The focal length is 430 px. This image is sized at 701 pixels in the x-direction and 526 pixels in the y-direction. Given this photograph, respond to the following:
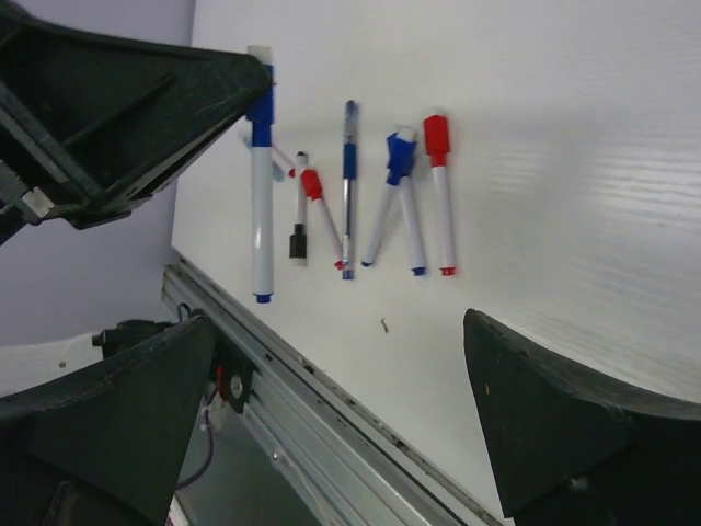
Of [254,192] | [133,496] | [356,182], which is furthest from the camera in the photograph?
[356,182]

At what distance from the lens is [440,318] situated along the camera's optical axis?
287 millimetres

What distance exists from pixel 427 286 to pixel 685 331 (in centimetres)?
14.7

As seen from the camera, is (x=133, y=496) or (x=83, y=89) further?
(x=83, y=89)

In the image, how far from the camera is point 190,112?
16.8cm

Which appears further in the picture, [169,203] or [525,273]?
[169,203]

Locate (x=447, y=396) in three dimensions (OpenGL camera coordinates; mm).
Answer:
(62, -85, -282)

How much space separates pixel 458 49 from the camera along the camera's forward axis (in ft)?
0.908

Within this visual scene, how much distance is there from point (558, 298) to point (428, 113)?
0.152 m

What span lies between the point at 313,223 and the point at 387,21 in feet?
0.590

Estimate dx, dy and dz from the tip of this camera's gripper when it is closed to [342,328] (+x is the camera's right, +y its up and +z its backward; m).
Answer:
(-0.004, -0.034, -0.224)

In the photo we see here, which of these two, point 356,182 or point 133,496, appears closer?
point 133,496

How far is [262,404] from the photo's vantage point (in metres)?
0.492

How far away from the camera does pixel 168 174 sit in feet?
0.634

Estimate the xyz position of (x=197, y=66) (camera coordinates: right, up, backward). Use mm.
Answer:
(-60, 77, -166)

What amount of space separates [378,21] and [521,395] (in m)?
0.330

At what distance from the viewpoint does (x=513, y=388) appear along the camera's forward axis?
103 millimetres

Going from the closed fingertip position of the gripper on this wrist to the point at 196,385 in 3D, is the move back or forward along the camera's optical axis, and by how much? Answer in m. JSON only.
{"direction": "back", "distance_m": 0.018}

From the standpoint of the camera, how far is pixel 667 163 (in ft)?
0.608

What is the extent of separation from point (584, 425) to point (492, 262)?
7.54 inches

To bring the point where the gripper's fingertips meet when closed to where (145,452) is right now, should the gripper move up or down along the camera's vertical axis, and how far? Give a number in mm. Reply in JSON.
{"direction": "down", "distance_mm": 24}

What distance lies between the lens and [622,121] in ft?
0.655

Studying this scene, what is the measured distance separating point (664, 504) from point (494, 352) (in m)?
0.059

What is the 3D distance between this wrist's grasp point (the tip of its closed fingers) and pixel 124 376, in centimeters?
7.2

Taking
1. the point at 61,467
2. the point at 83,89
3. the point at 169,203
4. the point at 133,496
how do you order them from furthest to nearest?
the point at 169,203 > the point at 83,89 > the point at 133,496 > the point at 61,467

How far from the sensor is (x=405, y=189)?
12.03 inches

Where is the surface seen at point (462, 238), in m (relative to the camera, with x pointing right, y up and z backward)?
(0.070, 0.018, -0.273)
